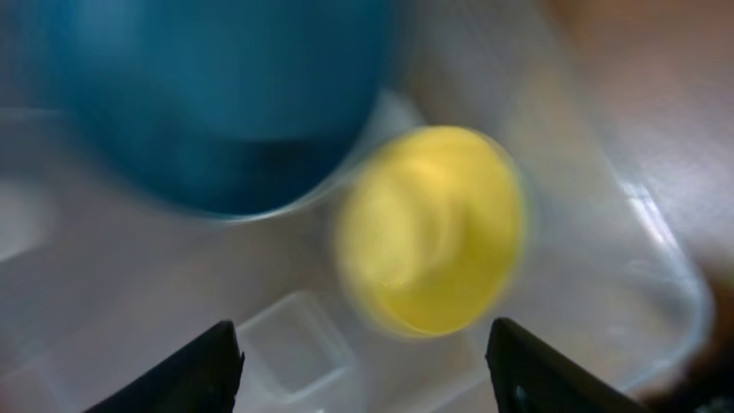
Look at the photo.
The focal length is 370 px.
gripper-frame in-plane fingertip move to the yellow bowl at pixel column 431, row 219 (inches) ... right: 1.7, down: 1.8
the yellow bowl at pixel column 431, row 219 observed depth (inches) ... 9.8
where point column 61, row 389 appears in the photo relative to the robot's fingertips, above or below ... below
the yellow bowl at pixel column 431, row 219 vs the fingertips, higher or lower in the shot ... higher
